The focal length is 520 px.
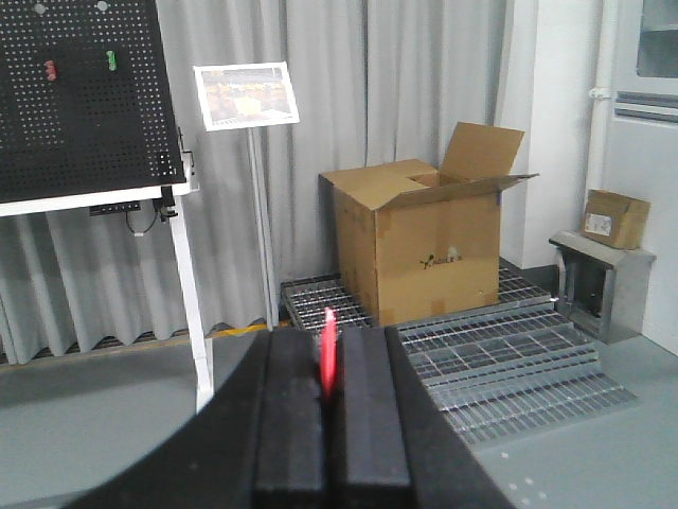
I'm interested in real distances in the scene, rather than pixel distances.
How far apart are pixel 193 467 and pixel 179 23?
203.5 cm

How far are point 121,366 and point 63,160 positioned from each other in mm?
1040

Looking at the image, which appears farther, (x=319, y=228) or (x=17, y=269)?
(x=319, y=228)

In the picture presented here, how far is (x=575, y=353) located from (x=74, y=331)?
1919 mm

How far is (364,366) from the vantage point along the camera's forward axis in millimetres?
96

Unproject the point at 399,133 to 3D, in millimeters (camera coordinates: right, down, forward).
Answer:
(330, -436, 2337)

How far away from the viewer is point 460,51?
2200 mm

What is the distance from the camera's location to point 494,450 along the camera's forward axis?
61.72 inches

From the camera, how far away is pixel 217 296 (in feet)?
7.477

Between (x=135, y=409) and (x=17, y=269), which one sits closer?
(x=135, y=409)

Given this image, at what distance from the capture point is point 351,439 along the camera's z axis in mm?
76

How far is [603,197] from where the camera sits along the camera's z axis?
6.854 ft

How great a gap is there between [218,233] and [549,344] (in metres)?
1.335

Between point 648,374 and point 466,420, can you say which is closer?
point 466,420

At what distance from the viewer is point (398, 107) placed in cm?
229.6

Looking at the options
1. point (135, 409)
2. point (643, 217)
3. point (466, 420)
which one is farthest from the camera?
point (643, 217)

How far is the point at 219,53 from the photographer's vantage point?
1976 millimetres

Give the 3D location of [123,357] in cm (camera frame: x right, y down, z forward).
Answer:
(-82.6, 51.9, 214.3)

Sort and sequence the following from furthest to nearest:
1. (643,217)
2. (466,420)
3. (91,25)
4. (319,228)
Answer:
(319,228)
(643,217)
(466,420)
(91,25)

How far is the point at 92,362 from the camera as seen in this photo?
212.0 cm

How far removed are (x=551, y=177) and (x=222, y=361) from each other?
165.1 centimetres

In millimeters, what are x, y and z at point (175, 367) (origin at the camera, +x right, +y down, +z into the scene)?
(-590, 537, 2056)

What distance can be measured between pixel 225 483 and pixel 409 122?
235.9 cm
